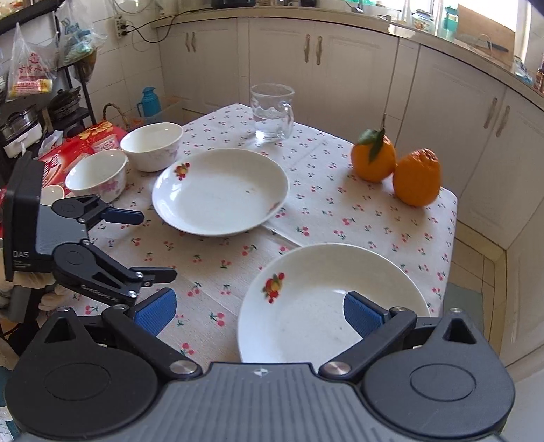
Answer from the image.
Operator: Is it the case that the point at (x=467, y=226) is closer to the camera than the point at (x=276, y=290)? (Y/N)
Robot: N
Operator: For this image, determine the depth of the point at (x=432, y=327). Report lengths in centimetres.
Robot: 8 centimetres
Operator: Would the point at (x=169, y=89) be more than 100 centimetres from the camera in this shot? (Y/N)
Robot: Y
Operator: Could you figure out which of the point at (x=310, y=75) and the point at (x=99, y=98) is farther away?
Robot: the point at (x=99, y=98)
